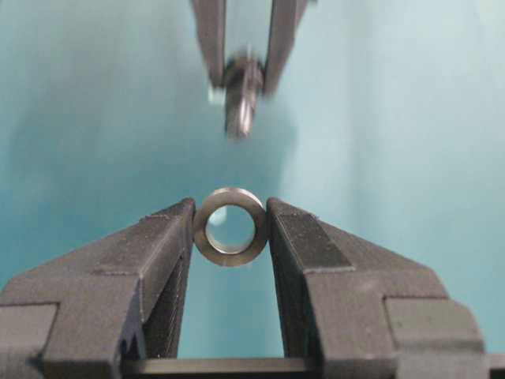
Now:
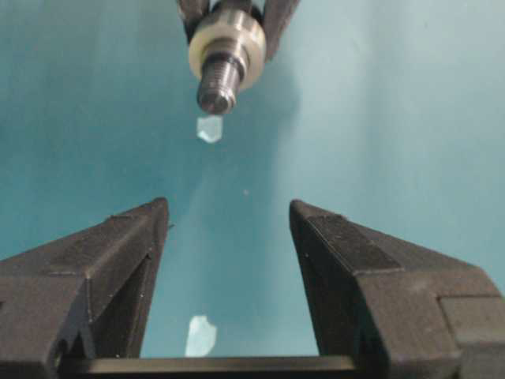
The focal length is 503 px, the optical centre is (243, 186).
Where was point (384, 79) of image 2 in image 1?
[370, 151]
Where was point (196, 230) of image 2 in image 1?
[211, 287]
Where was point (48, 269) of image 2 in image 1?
on the gripper
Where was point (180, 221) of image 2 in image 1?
[197, 279]
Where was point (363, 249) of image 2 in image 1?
on the gripper
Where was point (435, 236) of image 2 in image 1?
hidden
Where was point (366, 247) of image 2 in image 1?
on the gripper
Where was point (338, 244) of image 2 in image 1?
on the gripper
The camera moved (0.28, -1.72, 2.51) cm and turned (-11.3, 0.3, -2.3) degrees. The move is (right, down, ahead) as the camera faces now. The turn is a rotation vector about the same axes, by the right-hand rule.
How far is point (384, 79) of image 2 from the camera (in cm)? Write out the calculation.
Same point in image 1: (370, 151)
Lens distortion: small
Corrected for the turn = (370, 151) rotated by (11.3, -0.3, 2.3) degrees = (375, 54)
Parallax in y = 54 - 79 = -25 px
Pixels from centre = 54 - 186 = -132 px
Depth = (focal length * move down - pixels from centre * move ahead) / parallax = (503 * (-1.72) - (-132) * 2.51) / (-25) = (-865.16 - (-331.32)) / (-25) = -533.84 / (-25) = 21.4 cm
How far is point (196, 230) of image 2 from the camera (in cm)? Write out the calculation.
Same point in image 1: (211, 287)
Lens distortion: small
Corrected for the turn = (211, 287) rotated by (11.3, -0.3, 2.3) degrees = (207, 185)
Parallax in y = 185 - 230 = -45 px
Pixels from centre = 185 - 186 = -1 px
Depth = (focal length * move down - pixels from centre * move ahead) / parallax = (503 * (-1.72) - (-1) * 2.51) / (-45) = (-865.16 - (-2.51)) / (-45) = -862.65 / (-45) = 19.2 cm
